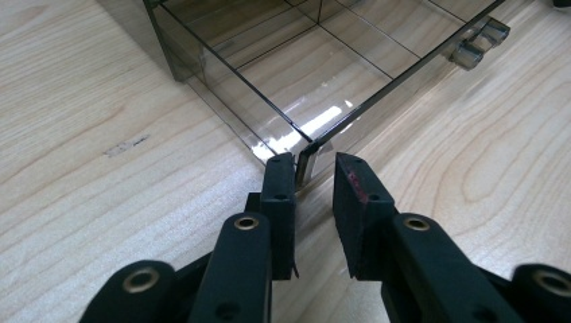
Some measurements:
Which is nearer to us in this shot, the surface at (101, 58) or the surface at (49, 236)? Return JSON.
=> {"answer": "surface at (49, 236)"}
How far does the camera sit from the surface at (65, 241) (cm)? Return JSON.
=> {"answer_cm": 14.9}
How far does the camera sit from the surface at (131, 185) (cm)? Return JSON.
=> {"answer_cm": 16.5}
